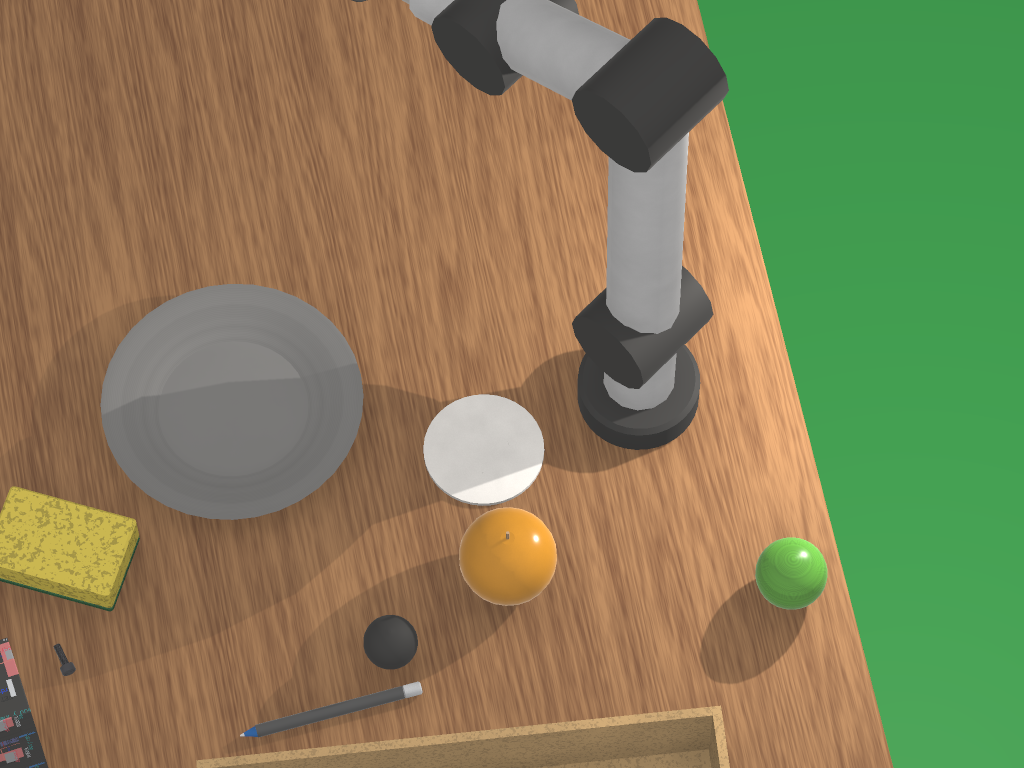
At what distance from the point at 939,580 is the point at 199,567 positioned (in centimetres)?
105.7

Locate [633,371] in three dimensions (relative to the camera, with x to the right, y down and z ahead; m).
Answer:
(0.094, -0.010, 2.987)

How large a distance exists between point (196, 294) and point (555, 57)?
1.691ft

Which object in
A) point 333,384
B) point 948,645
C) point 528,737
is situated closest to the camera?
point 528,737

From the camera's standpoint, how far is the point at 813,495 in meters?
3.097

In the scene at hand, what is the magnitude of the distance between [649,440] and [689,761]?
0.884ft

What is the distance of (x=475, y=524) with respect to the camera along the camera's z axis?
9.917 feet

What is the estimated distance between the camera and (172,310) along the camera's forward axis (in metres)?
3.154

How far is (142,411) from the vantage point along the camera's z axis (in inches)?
122.94

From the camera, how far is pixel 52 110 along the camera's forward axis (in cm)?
325.8

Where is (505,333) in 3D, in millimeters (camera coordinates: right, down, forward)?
(-5, -41, 3163)

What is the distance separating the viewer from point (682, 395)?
3.098 metres

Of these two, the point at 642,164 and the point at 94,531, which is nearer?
the point at 642,164

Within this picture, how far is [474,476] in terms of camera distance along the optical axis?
310.1 cm

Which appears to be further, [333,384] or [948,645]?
[948,645]

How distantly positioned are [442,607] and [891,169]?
1.201 m

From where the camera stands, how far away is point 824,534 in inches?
121.35
